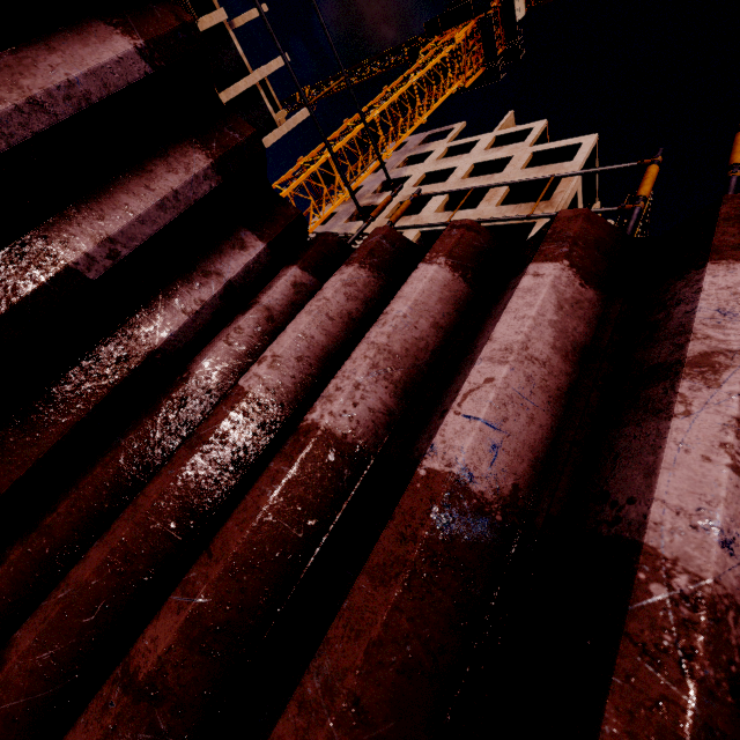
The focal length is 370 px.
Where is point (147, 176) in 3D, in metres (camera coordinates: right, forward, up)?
(-1.09, 1.82, 0.95)

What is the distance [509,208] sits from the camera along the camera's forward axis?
65.5 ft

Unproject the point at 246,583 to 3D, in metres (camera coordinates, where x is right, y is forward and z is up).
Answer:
(-0.35, 1.06, -0.61)

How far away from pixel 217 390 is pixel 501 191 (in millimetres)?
23836

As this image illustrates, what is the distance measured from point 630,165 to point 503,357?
2.13 metres

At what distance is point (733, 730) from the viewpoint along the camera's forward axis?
0.56m

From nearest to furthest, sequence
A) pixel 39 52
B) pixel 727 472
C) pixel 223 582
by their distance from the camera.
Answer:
pixel 727 472
pixel 223 582
pixel 39 52

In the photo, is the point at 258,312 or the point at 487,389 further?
the point at 258,312

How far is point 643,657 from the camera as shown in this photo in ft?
2.01

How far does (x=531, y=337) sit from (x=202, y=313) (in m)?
1.70

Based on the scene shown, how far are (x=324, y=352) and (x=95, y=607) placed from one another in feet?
4.03

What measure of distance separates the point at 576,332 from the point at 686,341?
1.01ft

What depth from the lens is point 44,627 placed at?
1.19 metres

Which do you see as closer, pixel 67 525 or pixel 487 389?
pixel 487 389

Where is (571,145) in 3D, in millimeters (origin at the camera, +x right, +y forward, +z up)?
(11954, 21922, 13324)

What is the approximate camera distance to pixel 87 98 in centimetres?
154

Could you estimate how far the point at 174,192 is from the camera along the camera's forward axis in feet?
6.04

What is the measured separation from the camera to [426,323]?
1.52 meters

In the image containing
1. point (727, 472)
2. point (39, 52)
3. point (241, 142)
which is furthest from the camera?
point (241, 142)

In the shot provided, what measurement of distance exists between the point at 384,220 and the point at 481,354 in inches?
1041

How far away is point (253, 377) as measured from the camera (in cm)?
164

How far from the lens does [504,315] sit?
126 centimetres
